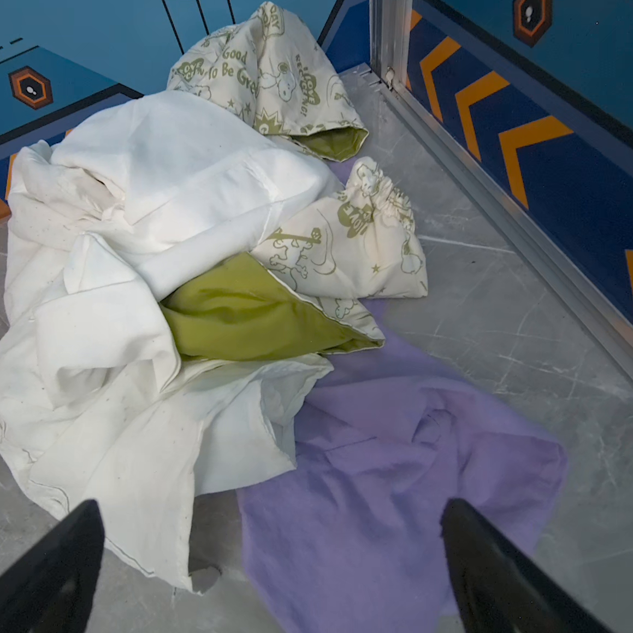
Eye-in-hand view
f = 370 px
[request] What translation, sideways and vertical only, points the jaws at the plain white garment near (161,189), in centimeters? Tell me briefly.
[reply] I'd say 7.5 cm left and 4.1 cm up.
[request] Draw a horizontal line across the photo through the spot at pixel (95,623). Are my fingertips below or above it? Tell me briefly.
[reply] The fingertips appear above the spot at pixel (95,623) in the photo.
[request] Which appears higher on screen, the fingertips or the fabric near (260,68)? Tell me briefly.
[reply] The fabric near (260,68) is higher in the frame.
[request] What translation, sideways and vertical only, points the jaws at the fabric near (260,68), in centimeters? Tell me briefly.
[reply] I'd say 0.7 cm left and 12.3 cm up.
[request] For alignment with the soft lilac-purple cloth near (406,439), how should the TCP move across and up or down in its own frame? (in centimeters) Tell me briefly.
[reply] Shift 9.1 cm right and 9.4 cm down.
